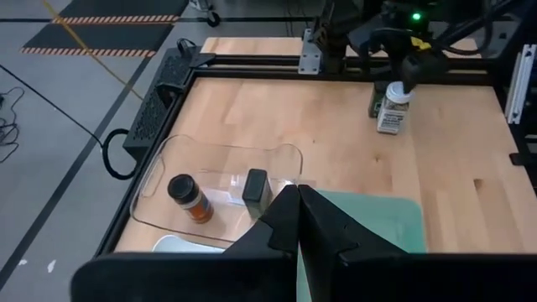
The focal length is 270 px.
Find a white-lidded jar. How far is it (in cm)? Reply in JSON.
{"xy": [394, 107], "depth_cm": 50.6}
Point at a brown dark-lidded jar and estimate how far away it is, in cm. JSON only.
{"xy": [185, 192], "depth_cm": 42.2}
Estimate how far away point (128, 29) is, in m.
2.62
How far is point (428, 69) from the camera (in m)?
0.37
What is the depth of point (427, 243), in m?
0.44
